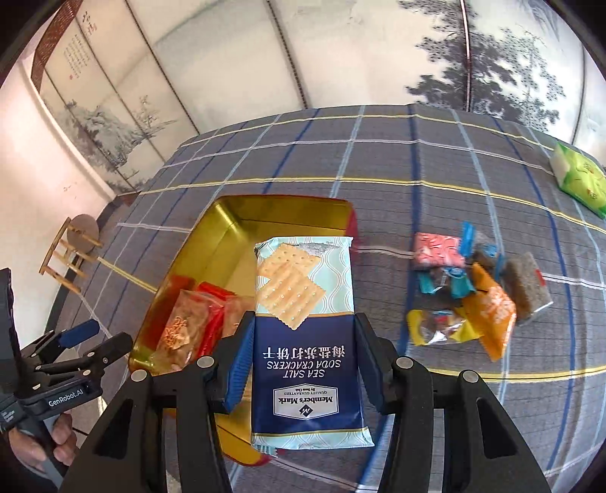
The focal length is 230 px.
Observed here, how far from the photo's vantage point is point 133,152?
1.063 meters

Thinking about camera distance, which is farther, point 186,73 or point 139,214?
point 186,73

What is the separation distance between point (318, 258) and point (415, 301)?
11.5cm

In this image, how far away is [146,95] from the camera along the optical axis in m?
0.687

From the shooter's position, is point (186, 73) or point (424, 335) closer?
point (424, 335)

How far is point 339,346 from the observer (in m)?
0.103

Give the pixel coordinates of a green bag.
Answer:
(580, 178)

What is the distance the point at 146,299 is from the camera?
0.283 meters

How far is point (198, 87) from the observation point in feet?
2.029

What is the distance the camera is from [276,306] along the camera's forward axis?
115 mm

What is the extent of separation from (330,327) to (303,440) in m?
0.057

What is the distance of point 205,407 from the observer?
0.176 feet

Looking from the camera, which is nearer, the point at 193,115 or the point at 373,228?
the point at 373,228

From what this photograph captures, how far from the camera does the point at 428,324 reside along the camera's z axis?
0.155 m

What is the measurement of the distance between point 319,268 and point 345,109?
1.521ft

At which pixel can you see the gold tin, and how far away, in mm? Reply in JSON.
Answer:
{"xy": [212, 231], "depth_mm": 277}

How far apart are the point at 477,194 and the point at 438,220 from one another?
0.080 m

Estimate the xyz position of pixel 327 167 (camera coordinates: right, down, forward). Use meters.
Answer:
(0.034, -0.132, 0.325)

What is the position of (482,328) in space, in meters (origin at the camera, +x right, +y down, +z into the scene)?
(0.140, 0.056, 0.138)
